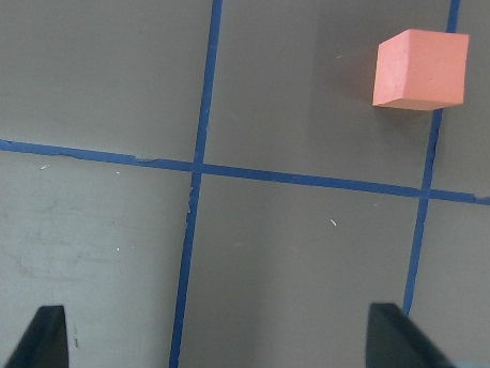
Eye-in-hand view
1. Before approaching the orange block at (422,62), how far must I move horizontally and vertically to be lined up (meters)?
Right: 0.199 meters and up: 0.094 meters.
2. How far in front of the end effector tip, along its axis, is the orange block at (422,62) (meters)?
Approx. 0.319 meters.
